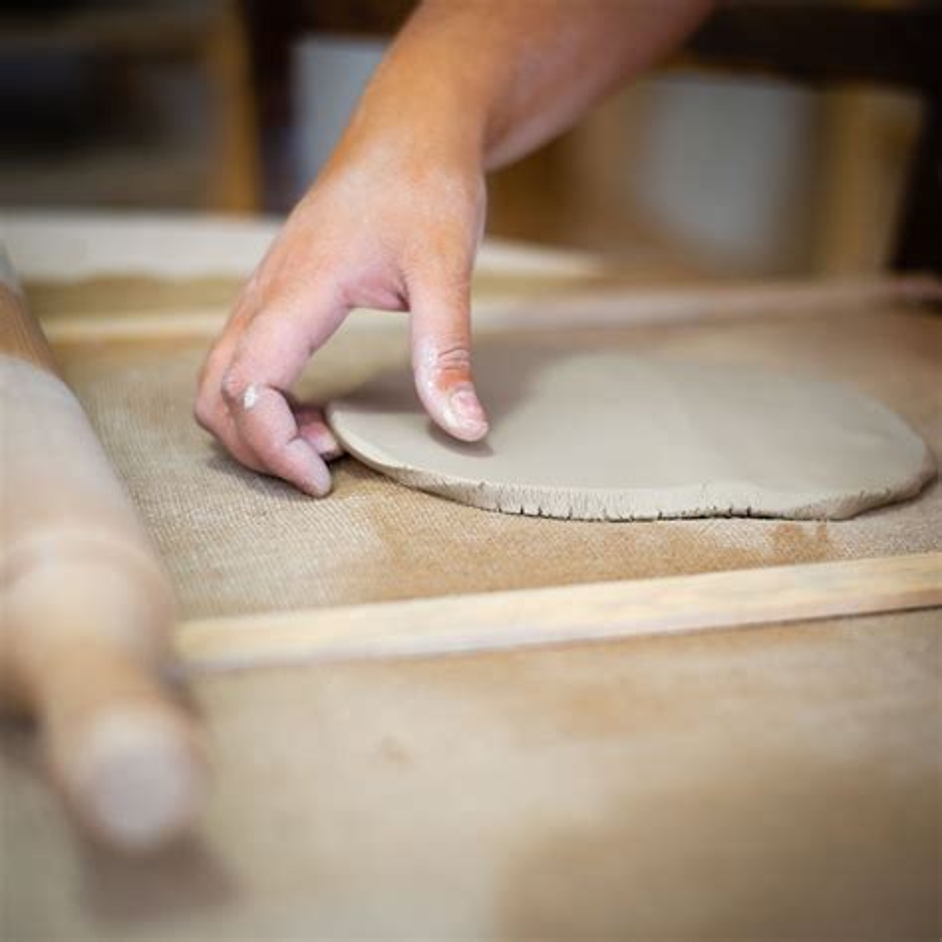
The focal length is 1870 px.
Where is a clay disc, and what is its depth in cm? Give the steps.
Position in the image: (644, 442)
Edge pixels: (334, 424), (931, 454)
Apparent span = √((931 − 334)² + (454 − 424)²) = 598 px
True span ≈ 23.0 cm
Distance from the camera = focal length × true span ÷ apparent span = 1870 × 23.0 ÷ 598 = 71.9 cm
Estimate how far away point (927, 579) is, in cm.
63.3
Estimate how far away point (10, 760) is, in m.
0.544
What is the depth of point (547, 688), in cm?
58.2
